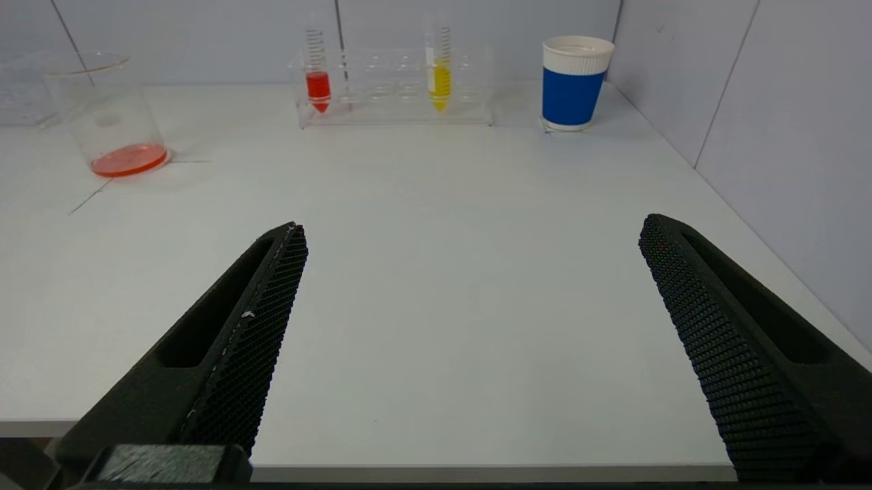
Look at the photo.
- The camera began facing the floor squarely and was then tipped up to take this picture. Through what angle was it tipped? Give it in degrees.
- 53 deg
